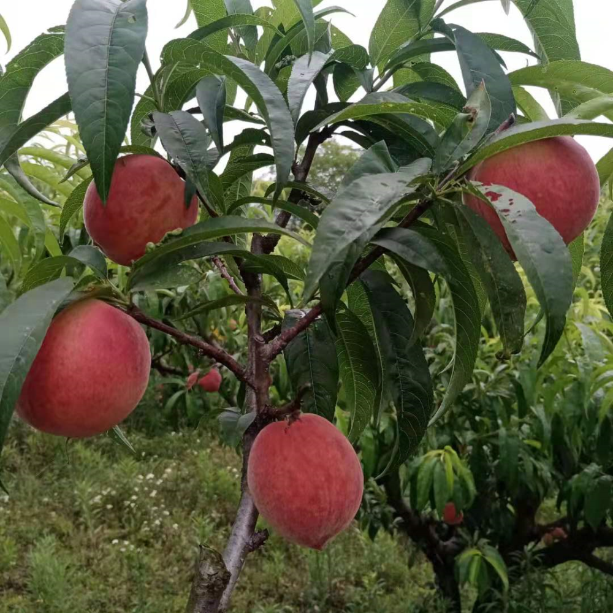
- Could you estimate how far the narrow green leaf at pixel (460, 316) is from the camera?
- 58.9 centimetres.
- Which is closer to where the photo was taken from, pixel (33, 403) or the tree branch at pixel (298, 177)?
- Pixel (33, 403), by the look of it.
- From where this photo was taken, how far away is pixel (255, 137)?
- I'd say 66.7 centimetres.
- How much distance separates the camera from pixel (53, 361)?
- 56.6 centimetres, roughly.
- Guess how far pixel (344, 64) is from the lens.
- About 70.9 centimetres.
